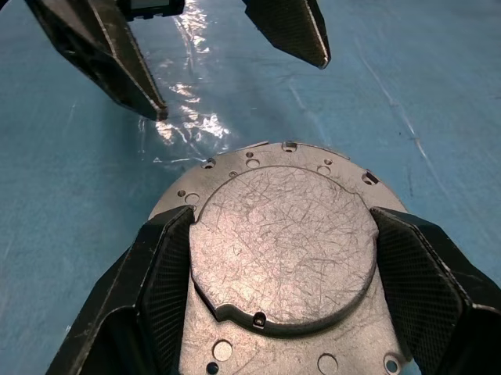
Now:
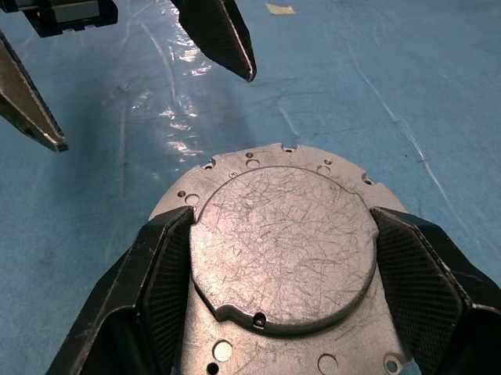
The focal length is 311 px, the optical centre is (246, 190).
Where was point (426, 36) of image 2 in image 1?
[427, 35]
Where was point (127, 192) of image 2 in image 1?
[149, 142]
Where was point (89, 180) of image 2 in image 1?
[115, 130]
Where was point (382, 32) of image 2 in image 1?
[387, 28]
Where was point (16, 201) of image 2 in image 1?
[49, 143]
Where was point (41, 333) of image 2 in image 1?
[75, 247]
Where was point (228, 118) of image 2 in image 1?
[241, 89]
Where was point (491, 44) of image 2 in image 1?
[486, 46]
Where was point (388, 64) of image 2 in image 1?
[390, 56]
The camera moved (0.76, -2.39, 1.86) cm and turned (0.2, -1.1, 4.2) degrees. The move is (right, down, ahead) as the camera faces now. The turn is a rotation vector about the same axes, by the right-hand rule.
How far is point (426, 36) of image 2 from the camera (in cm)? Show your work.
In image 1: (427, 35)
Lens distortion: small
With the camera's turn undone = (427, 35) rotated by (-0.2, 1.1, -4.2) degrees = (423, 21)
Shift in y = 21 - 36 = -15 px
Pixels from centre = 21 - 190 = -169 px
Depth = (focal length * move down - pixels from centre * move ahead) / shift = (311 * (-2.39) - (-169) * 1.86) / (-15) = (-743.29 - (-314.34)) / (-15) = -428.95 / (-15) = 28.6 cm
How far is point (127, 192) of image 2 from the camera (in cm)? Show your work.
In image 1: (149, 142)
Lens distortion: small
With the camera's turn undone = (149, 142) rotated by (-0.2, 1.1, -4.2) degrees = (152, 150)
Shift in y = 150 - 192 = -42 px
Pixels from centre = 150 - 190 = -40 px
Depth = (focal length * move down - pixels from centre * move ahead) / shift = (311 * (-2.39) - (-40) * 1.86) / (-42) = (-743.29 - (-74.4)) / (-42) = -668.89 / (-42) = 15.9 cm
